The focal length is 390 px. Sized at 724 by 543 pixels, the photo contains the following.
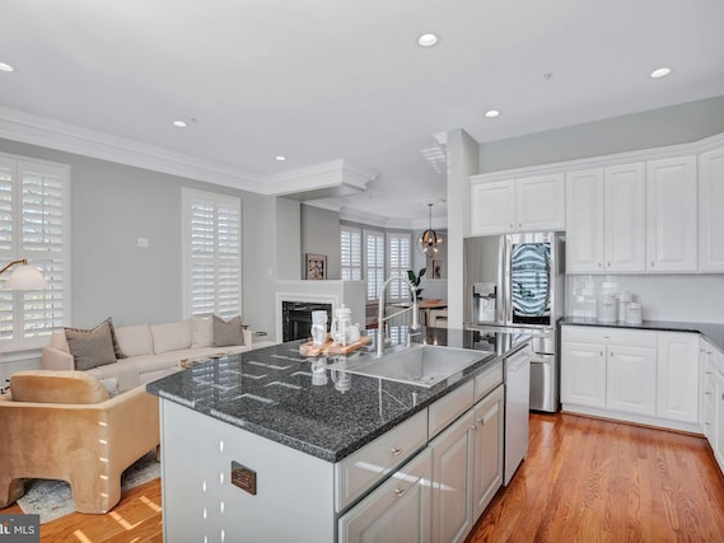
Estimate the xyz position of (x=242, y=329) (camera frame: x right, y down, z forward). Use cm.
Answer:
(-159, 78, 514)

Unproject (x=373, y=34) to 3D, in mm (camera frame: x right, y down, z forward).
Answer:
(74, -1535, 2520)

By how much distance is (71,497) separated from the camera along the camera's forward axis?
233 centimetres

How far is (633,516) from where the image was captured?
7.24 ft

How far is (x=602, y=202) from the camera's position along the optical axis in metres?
3.74

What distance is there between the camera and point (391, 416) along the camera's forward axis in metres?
1.24

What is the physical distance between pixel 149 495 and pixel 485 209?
12.6ft

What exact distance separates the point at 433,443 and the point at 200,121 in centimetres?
380

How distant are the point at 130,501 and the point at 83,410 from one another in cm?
65

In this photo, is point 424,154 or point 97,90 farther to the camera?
point 424,154

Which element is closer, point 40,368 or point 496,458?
point 496,458

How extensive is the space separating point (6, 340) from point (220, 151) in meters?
2.98

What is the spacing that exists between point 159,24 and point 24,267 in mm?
2359

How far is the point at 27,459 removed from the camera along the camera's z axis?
2180mm

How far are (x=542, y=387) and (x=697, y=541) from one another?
1.77 meters

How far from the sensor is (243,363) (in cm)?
195

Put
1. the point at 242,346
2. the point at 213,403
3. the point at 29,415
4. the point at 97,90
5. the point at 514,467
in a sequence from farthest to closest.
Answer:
the point at 242,346 > the point at 97,90 > the point at 514,467 > the point at 29,415 > the point at 213,403

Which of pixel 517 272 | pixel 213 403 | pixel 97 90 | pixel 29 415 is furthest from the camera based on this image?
pixel 517 272

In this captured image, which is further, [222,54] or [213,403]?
[222,54]

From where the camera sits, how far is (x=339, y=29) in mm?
2466

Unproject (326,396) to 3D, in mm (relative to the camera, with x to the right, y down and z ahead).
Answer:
(-132, 463, 1442)

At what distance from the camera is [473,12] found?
2.30m

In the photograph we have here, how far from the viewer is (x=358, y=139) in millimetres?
4476
